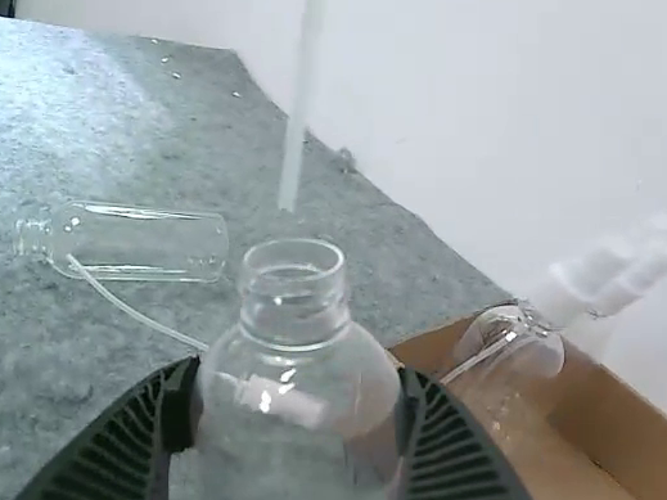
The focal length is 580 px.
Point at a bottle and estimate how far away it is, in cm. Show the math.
Location: (298, 438)
Opposite edges: (201, 403), (402, 403)
Span in the image = 402 - 201 = 201 px
Physical span ~ 4.0 cm
Depth = focal length * physical span / span in the image = 580 * 4.0 / 201 = 11.5 cm
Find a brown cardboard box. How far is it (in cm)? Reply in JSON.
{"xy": [600, 474], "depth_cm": 35.0}
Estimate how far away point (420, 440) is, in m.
0.100
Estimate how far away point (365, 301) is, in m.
0.418
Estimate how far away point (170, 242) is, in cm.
38.4
